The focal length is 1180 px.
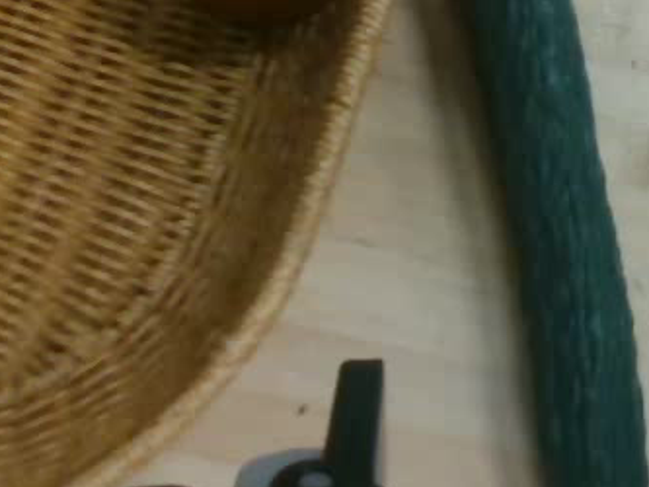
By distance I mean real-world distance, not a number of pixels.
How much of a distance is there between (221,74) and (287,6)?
4.3 cm

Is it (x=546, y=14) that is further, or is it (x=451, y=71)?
(x=451, y=71)

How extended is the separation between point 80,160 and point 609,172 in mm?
180

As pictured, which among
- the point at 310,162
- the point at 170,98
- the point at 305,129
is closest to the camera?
the point at 310,162

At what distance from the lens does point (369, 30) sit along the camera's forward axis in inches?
13.26

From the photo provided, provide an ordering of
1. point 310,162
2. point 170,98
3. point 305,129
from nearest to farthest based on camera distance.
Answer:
1. point 310,162
2. point 305,129
3. point 170,98

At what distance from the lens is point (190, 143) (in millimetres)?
405

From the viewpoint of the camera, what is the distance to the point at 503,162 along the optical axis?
1.246 ft

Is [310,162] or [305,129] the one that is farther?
[305,129]

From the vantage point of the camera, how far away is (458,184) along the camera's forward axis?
40.4 cm

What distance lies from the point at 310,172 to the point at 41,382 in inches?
4.81

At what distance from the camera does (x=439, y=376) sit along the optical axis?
1.281 feet

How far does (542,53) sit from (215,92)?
114mm

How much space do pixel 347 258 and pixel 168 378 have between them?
0.076 meters

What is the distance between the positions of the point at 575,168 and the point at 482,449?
9.7 cm

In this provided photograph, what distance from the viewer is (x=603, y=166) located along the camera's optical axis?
380 mm

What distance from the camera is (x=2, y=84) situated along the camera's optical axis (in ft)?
1.362

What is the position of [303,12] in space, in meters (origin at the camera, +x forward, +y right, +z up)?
(0.386, -0.007, 0.076)

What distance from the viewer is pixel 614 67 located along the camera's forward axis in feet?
1.342

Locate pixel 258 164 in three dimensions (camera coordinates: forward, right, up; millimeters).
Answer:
(397, -22, 26)

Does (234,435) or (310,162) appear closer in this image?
(310,162)

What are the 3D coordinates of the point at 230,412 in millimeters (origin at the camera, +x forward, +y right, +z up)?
(391, -30, -54)

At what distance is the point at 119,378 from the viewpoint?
1.262ft
